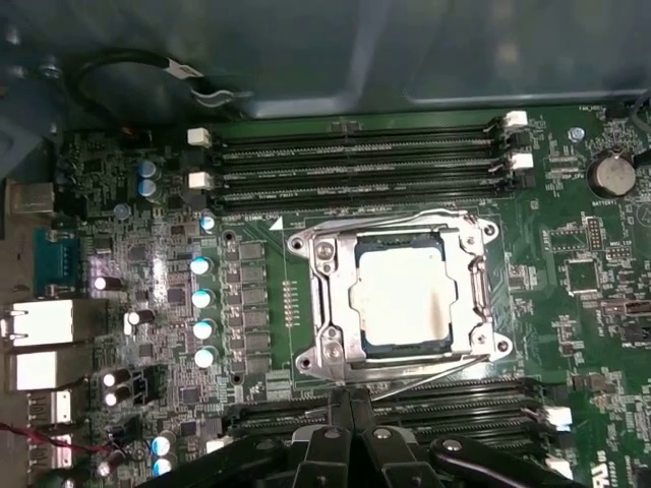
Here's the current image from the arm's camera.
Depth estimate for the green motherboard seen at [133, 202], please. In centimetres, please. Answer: 19.4 cm.
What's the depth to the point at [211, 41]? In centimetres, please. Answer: 14.4 cm.
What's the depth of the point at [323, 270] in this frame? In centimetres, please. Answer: 19.1 cm.
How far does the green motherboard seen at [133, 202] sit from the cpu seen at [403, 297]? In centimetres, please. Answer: 13.6 cm.
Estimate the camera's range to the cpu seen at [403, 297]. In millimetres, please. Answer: 187 mm.
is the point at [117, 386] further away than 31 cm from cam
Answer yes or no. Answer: No.
